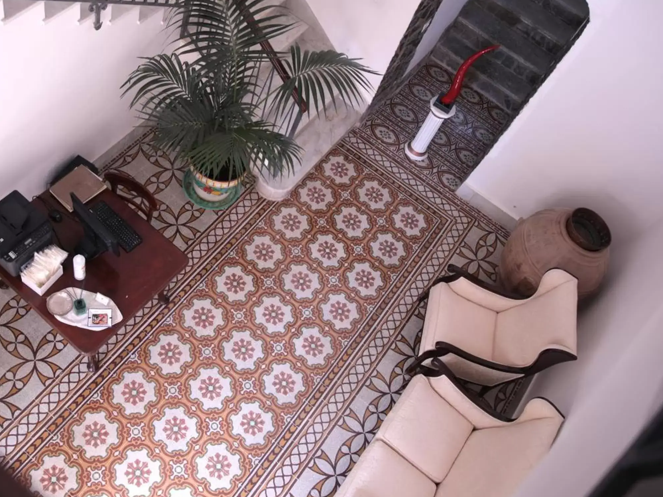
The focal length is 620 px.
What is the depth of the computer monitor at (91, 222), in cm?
354.5
